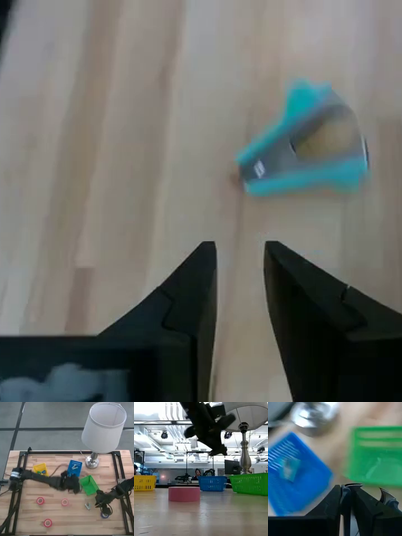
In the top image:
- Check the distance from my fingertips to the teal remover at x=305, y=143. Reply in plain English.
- The teal remover at x=305, y=143 is located 3.3 inches from the end effector's fingertips.
